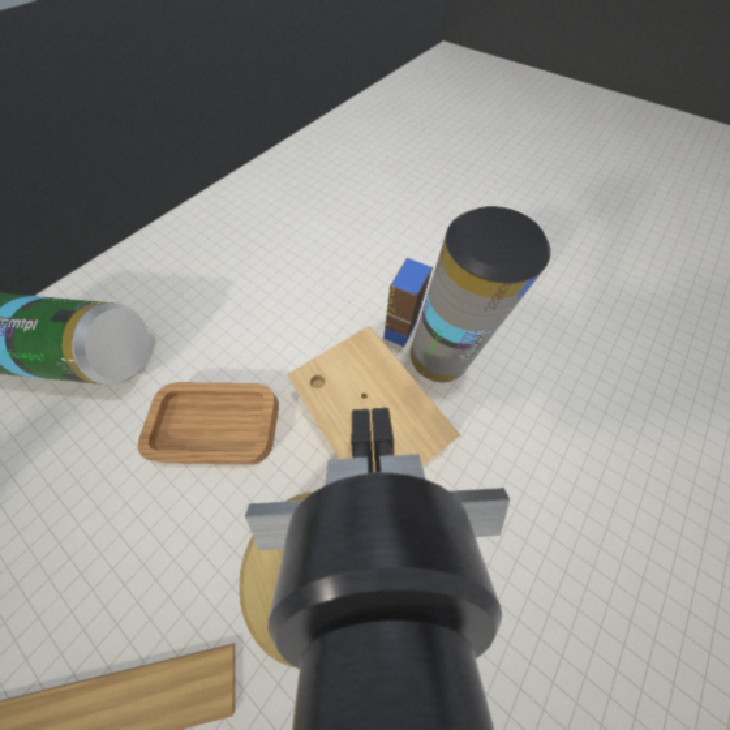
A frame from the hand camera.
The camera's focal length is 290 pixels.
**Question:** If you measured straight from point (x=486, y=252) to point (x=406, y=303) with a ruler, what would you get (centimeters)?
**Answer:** 8

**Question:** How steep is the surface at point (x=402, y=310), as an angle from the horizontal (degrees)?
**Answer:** 90

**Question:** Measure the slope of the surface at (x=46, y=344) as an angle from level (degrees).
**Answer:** 34

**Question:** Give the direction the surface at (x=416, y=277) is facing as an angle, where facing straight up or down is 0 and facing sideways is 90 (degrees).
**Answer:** 1

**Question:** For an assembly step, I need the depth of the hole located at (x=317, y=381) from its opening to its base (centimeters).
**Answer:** 1

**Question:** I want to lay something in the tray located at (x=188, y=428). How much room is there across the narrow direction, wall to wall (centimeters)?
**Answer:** 5

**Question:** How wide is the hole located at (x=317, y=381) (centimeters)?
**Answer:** 1

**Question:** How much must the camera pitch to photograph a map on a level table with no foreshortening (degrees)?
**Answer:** 26

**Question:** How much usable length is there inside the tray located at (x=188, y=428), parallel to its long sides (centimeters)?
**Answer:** 8

